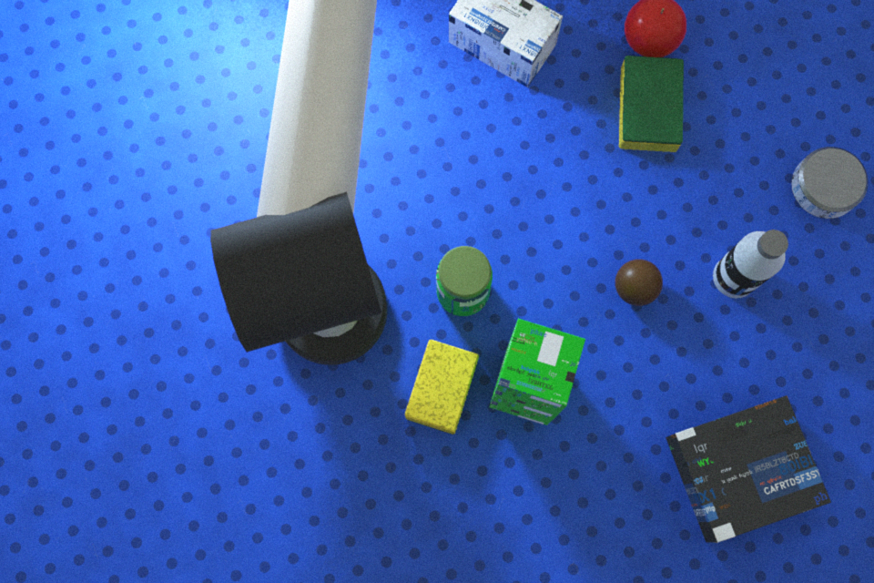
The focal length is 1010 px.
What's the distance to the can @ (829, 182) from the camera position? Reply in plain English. Roughly 1.243 meters from the viewpoint.
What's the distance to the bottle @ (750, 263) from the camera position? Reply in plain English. Roughly 1.135 meters from the viewpoint.
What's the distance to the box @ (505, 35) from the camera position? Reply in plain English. Roughly 1.244 meters from the viewpoint.
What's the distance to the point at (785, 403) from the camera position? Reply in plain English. Roughly 1.165 meters from the viewpoint.
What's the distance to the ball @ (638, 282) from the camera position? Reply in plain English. Roughly 1.194 meters from the viewpoint.
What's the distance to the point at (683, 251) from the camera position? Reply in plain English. Roughly 1.260 meters from the viewpoint.
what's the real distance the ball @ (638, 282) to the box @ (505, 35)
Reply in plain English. Roughly 0.344 meters in a straight line.
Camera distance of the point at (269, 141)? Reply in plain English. 0.848 meters.
